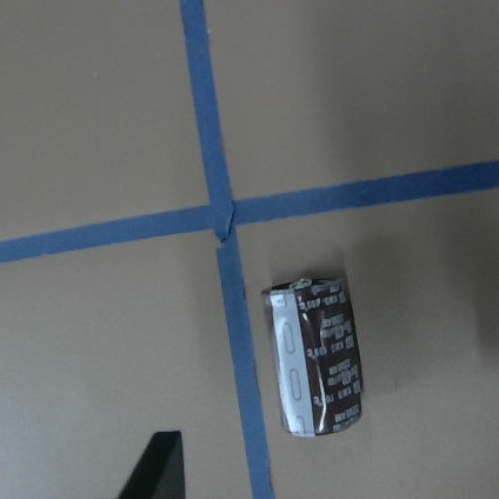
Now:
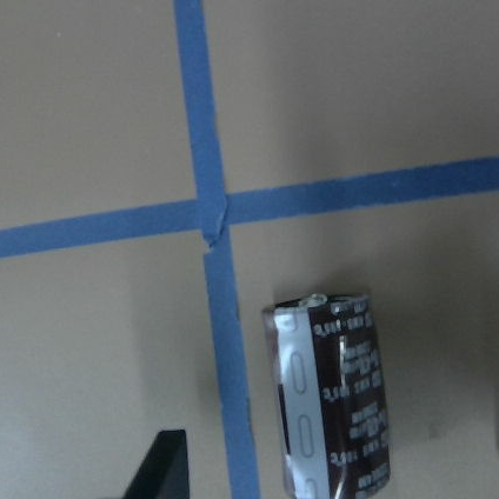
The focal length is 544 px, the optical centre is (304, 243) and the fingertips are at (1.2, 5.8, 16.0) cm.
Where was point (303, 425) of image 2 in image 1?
[293, 377]
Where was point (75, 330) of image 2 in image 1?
[116, 310]
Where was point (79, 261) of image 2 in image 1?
[117, 256]
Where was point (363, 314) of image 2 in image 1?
[337, 294]
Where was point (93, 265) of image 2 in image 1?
[128, 258]
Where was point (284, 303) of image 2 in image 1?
[278, 286]
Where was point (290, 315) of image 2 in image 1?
[281, 295]
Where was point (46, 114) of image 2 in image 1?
[87, 140]
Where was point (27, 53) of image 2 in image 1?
[70, 91]
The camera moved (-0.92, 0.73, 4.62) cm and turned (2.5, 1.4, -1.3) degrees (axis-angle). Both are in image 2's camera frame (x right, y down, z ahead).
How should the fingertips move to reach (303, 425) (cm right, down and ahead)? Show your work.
In image 1: (293, 377)
Lens distortion: small
Without the rotation = (293, 377) rotated by (-2.5, -1.4, 1.3) degrees = (276, 402)
Shift in x = 276 - 303 = -27 px
Pixels from centre = 276 - 304 = -28 px
Depth = (focal length · move right - pixels from centre · move ahead) / shift = (544 · (-0.92) - (-28) · 4.62) / (-27) = (-500.48 - (-129.36)) / (-27) = -371.12 / (-27) = 13.7 cm
Right of the camera = (x - centre x) · depth / focal length = (303 - 304) · 13.7 / 544 = 0.0 cm
Down from the camera = (y - centre y) · depth / focal length = (425 - 243) · 13.7 / 544 = 4.6 cm
Offset = (right, down, depth) - fingertips = (0.0, 4.6, 13.7) - (1.2, 5.8, 16.0) = (-1.2, -1.2, -2.3) cm
Would the fingertips close on that exact spot? maybe
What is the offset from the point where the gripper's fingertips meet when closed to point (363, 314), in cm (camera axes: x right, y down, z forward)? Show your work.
In image 1: (337, 294)
Lens distortion: small
Without the rotation = (337, 294) rotated by (-2.5, -1.4, 1.3) degrees = (322, 319)
Shift in x = 322 - 363 = -41 px
Pixels from centre = 322 - 304 = 18 px
Depth = (focal length · move right - pixels from centre · move ahead) / shift = (544 · (-0.92) - 18 · 4.62) / (-41) = (-500.48 - 83.16) / (-41) = -583.64 / (-41) = 14.2 cm
Right of the camera = (x - centre x) · depth / focal length = (363 - 304) · 14.2 / 544 = 1.5 cm
Down from the camera = (y - centre y) · depth / focal length = (314 - 243) · 14.2 / 544 = 1.9 cm
Offset = (right, down, depth) - fingertips = (1.5, 1.9, 14.2) - (1.2, 5.8, 16.0) = (0.3, -3.9, -1.8) cm
Would the fingertips close on that exact spot? no
